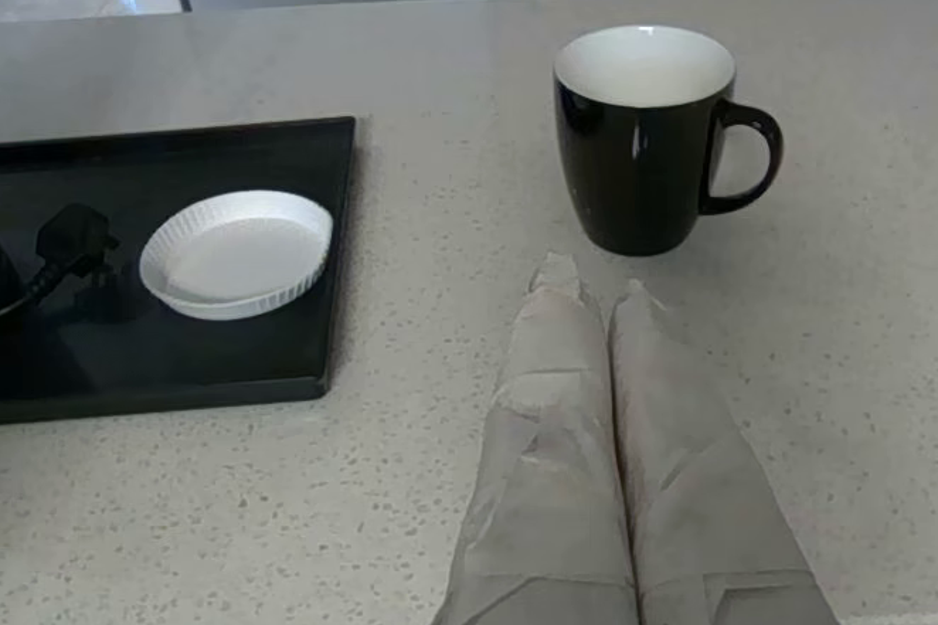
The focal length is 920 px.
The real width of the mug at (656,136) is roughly 93 millimetres.
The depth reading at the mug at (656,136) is 425 millimetres.
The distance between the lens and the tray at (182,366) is 434 millimetres.
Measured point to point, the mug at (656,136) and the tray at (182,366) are 247 millimetres apart.
